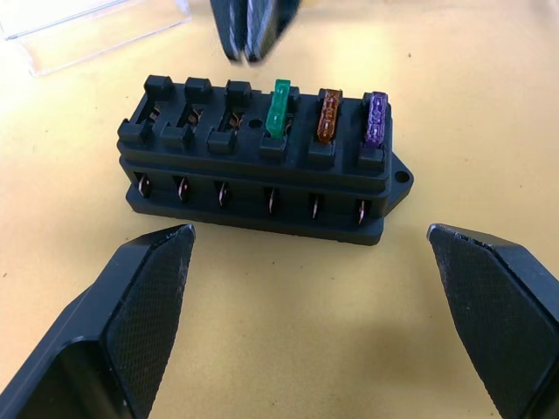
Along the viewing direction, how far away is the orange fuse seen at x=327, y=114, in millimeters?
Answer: 107 millimeters
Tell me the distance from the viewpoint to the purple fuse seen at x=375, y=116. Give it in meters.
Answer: 0.104 meters
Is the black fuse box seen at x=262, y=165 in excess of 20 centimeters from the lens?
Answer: no
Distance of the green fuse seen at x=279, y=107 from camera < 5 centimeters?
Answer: no
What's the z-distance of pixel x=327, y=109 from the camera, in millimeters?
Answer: 108 millimeters
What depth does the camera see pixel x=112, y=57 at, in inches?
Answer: 7.2 inches
